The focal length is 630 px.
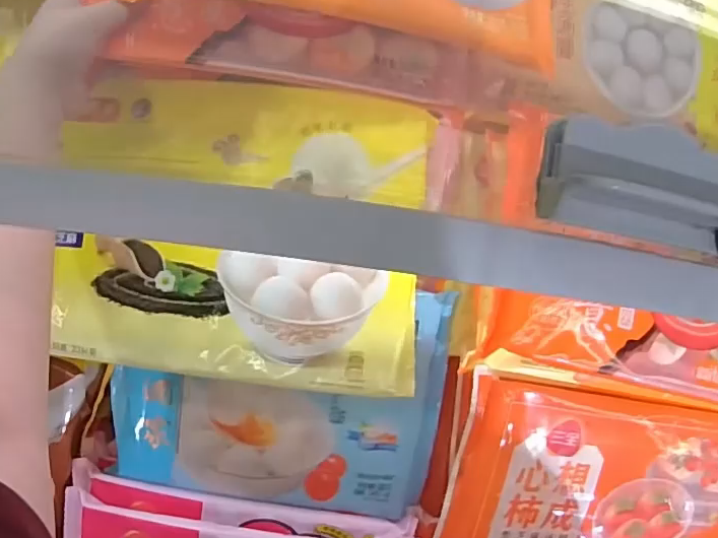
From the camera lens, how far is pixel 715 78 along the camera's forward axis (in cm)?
42.4

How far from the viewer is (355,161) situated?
402 mm

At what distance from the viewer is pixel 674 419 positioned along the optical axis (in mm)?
409

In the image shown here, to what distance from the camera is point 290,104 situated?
406mm

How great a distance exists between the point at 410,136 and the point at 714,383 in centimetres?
26.8

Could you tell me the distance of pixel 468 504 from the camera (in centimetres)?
41.4

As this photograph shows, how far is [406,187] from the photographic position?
40.8 cm

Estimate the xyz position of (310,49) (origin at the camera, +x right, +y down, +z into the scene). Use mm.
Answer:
(-27, -141, 387)

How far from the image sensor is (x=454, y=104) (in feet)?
1.385

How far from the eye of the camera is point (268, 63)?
1.250 ft

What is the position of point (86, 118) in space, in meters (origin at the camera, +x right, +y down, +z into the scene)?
(-0.184, -0.107, 0.395)

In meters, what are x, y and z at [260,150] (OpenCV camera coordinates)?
(-0.063, -0.077, 0.400)

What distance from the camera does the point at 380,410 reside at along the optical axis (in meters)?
0.448
